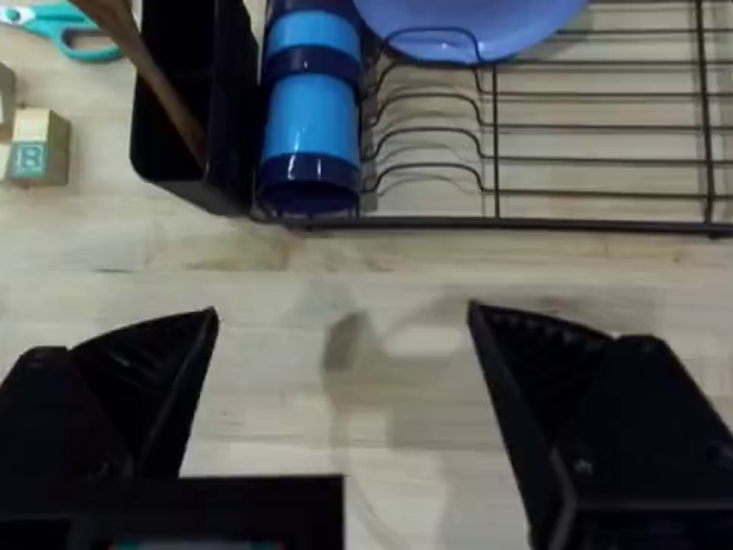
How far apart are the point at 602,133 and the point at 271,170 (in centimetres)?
27.2

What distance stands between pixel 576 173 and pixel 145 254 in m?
0.361

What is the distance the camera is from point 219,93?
1.151 feet

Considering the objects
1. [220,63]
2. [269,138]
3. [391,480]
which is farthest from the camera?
[391,480]

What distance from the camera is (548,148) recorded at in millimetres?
461

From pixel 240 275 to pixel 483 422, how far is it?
22.4cm

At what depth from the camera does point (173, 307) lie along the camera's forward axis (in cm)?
45.4

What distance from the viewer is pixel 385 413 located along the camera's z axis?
436mm

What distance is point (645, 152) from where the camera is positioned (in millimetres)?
457

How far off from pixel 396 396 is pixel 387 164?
18.9 centimetres

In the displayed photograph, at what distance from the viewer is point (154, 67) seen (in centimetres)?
34.4

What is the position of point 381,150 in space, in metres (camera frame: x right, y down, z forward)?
(0.012, -0.104, 0.467)

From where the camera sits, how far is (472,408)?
434mm

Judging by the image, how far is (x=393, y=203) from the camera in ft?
1.507

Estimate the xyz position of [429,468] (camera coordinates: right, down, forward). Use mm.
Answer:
(47, 146, 429)

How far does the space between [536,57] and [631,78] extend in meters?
0.078

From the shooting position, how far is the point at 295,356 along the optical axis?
1.461 ft

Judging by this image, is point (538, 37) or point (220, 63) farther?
point (538, 37)

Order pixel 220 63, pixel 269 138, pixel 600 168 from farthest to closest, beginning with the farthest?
pixel 600 168, pixel 269 138, pixel 220 63

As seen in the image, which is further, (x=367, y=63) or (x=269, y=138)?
(x=367, y=63)

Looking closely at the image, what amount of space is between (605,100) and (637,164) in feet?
0.194

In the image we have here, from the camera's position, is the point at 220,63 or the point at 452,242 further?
the point at 452,242

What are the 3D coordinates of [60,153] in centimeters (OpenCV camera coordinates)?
(-26.5, -10.5, 46.7)
